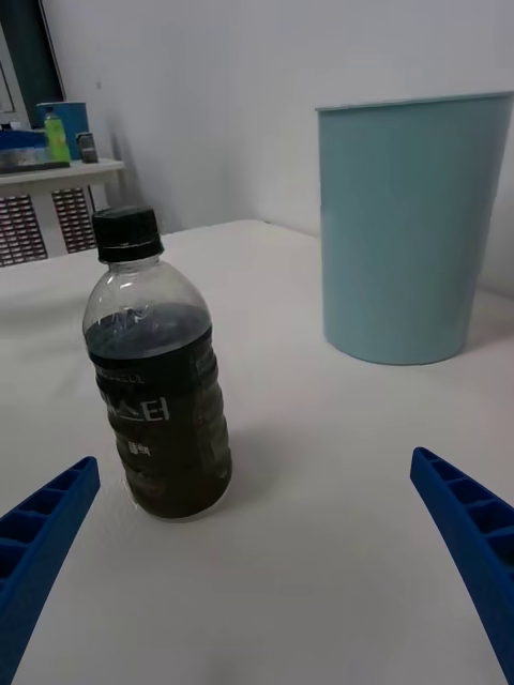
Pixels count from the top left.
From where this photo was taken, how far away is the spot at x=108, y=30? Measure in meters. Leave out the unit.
1.572
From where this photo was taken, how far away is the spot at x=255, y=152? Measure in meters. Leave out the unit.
0.928
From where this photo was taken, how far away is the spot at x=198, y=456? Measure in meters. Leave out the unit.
0.245
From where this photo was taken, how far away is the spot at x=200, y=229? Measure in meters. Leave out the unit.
0.968
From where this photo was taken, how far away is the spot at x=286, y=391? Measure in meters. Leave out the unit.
0.377
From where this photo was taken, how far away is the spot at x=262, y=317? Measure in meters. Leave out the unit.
0.519
